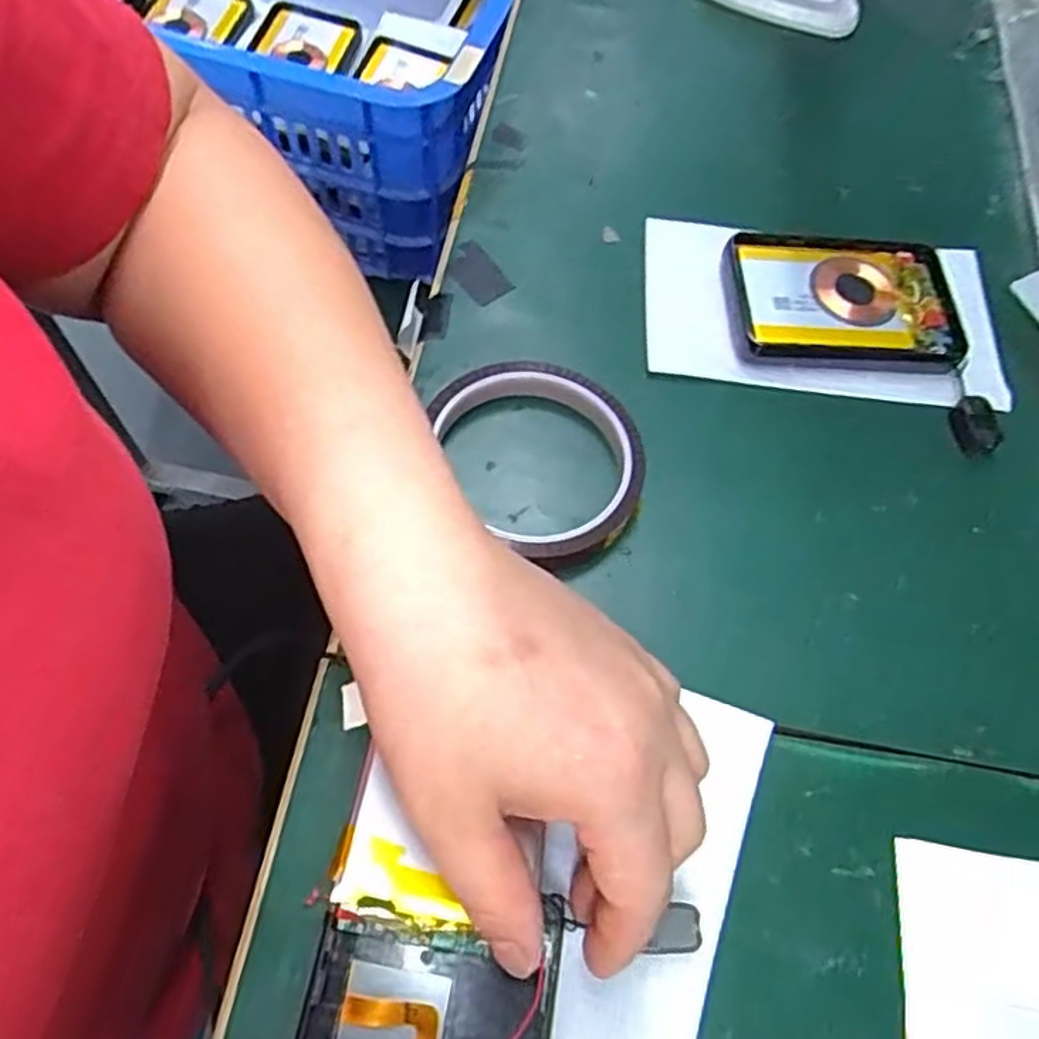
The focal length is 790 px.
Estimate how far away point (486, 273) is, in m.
0.38
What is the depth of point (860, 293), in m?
0.37
